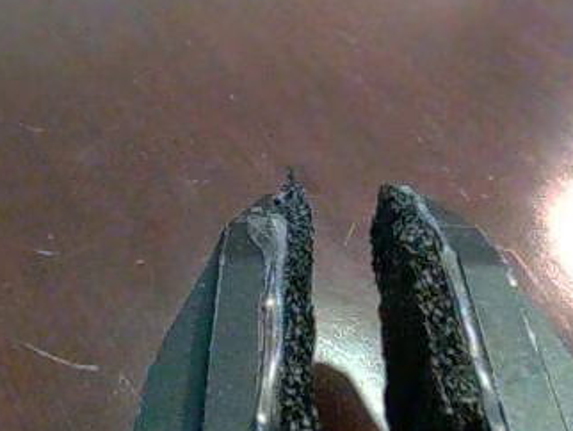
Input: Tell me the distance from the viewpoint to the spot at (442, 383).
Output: 7.5 centimeters
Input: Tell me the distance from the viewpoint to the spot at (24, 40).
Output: 17.2 centimeters
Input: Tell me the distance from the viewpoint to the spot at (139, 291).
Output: 13.0 centimeters
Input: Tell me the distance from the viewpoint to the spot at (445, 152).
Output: 18.0 centimeters
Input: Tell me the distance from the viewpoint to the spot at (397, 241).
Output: 9.7 centimeters
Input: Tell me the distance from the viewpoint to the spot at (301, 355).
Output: 7.7 centimeters
